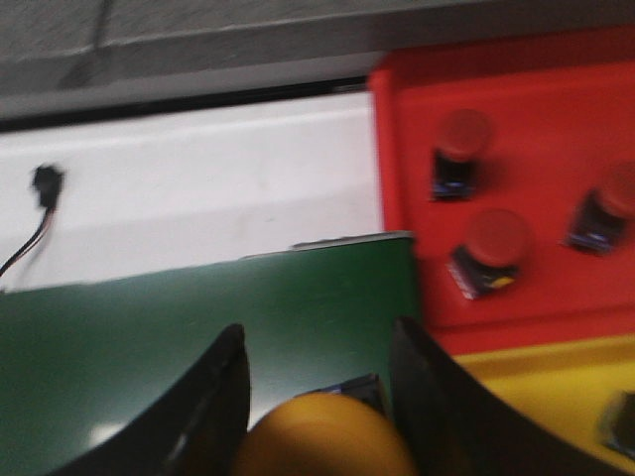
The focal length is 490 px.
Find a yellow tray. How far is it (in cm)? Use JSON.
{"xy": [563, 386], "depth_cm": 32.8}
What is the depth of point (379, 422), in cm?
9.5
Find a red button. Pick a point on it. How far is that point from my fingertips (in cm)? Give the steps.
Where the fingertips would meet: pixel (326, 360), depth ≈ 11.7 cm
Red button: pixel (499, 235), depth ≈ 29.4 cm
Ahead = object depth - fingertip depth = 29.4 - 11.7 = 17.7 cm
Right of the fingertips ≈ 10.8 cm
Down from the fingertips ≈ -2.7 cm
Total distance = √(ahead² + right² + down²) = √(17.7² + 10.8² + (-2.7)²) = 20.9 cm
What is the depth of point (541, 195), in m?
0.38
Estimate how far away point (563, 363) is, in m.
0.33
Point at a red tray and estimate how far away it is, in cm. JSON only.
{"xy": [557, 93], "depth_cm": 41.6}
